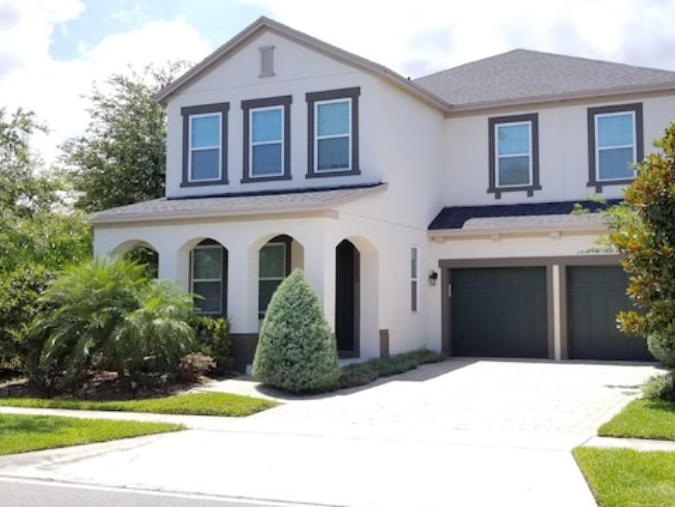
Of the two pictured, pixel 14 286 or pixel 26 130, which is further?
pixel 14 286

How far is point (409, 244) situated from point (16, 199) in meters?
9.77

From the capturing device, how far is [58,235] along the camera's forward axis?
2177cm

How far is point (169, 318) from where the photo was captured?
589 inches

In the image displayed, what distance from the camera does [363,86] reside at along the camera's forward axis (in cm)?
1860

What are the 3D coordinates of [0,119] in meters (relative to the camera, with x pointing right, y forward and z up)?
(-5.00, 12.83, 2.00)

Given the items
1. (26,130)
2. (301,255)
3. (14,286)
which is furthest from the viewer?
(301,255)

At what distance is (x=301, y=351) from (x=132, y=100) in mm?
18135

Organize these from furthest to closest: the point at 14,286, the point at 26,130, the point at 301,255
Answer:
the point at 301,255 → the point at 14,286 → the point at 26,130

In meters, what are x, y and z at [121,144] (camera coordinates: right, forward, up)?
(-7.28, 29.01, 3.68)

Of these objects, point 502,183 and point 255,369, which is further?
point 502,183

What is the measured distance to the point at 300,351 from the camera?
14.4 meters

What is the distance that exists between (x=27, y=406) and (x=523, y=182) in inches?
500

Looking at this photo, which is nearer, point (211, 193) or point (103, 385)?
point (103, 385)

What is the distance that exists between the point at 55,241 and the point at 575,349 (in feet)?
42.6

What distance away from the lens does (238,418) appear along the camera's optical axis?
12534mm

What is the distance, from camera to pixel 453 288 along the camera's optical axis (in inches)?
819

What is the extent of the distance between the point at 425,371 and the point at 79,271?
23.4 ft

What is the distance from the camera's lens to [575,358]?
19.4m

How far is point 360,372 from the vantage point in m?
15.9

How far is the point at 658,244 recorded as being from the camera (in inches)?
497

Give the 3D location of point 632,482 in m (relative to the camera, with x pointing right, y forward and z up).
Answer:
(2.68, 7.67, -2.08)

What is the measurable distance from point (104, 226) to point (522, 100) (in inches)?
406
